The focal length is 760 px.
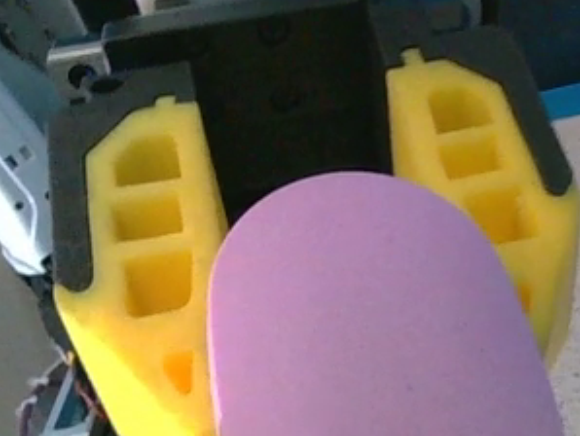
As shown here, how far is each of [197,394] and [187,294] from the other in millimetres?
20

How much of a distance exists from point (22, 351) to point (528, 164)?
659 mm

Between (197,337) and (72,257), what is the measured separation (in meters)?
0.025

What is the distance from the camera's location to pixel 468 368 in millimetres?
88

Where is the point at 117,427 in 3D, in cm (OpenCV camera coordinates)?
(-2.5, 3.1, 11.7)

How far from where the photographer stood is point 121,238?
0.128 metres

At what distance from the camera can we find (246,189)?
0.170 m

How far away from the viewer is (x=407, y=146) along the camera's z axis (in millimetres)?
130

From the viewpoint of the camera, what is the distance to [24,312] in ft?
2.483

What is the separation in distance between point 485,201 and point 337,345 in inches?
1.80

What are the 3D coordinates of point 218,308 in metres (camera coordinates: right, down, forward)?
(-0.008, 0.011, 0.095)

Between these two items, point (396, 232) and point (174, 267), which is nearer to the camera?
point (396, 232)

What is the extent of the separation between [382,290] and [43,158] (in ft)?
1.415

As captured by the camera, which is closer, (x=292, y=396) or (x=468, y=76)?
(x=292, y=396)

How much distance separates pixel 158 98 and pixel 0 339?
2.128 ft

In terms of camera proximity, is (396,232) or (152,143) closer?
(396,232)

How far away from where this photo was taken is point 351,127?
0.165 m

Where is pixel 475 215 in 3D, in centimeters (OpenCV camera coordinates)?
(3.1, 0.0, 12.3)

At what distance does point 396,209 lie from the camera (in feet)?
0.337

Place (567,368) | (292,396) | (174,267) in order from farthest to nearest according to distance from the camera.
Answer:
(567,368), (174,267), (292,396)

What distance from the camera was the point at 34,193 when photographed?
0.484 meters

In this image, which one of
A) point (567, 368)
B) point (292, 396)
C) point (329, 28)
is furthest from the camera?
point (567, 368)

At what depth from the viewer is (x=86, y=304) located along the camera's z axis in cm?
11.7
